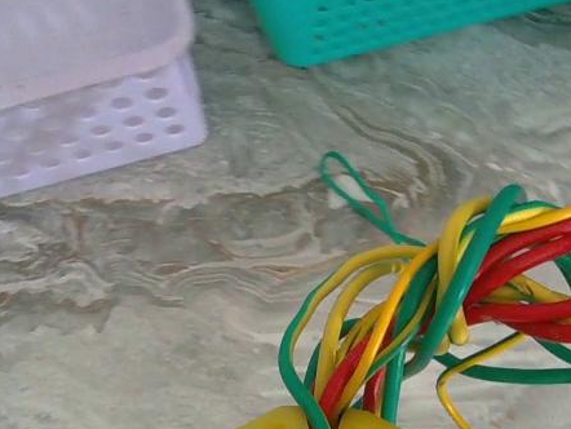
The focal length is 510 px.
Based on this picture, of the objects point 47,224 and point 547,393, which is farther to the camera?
point 47,224

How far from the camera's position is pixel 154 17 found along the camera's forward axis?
298mm

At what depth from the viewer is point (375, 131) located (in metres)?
0.27

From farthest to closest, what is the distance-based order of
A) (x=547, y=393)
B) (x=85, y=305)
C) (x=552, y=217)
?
(x=85, y=305), (x=547, y=393), (x=552, y=217)

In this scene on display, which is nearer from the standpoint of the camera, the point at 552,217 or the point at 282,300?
the point at 552,217

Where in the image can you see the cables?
(501, 264)

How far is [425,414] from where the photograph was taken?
0.693 ft

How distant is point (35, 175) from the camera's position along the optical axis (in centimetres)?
24.8

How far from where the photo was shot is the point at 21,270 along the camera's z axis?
0.814ft

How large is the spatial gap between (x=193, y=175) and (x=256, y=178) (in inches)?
1.28

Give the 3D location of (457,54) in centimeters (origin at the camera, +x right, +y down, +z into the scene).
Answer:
(9.6, -8.9, 28.3)

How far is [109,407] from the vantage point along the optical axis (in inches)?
8.69

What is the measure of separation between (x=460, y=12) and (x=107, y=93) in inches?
7.09

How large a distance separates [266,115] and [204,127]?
0.04 m

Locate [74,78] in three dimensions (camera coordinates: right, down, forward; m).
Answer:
(-0.075, -0.048, 0.187)

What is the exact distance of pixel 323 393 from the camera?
3.35 inches

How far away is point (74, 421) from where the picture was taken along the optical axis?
0.719 ft

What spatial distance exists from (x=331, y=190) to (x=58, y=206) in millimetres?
137
